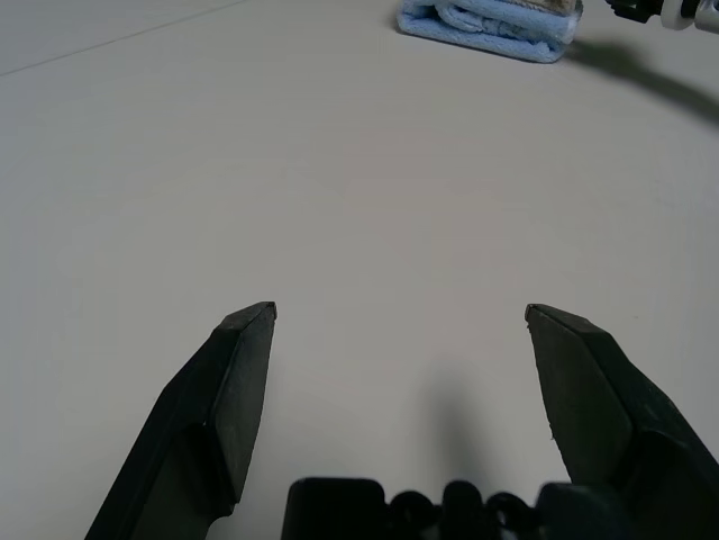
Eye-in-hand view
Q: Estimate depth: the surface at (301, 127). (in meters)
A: I'd estimate 0.306 meters.
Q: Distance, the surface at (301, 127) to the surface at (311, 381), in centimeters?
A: roughly 19.8 centimeters
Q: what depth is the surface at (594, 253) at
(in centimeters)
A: That's 23.9 centimeters.
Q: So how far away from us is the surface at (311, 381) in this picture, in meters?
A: The camera is 0.171 meters from the surface at (311, 381).
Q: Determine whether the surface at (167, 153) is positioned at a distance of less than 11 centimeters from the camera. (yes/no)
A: No
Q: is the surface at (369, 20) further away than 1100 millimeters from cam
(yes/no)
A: No
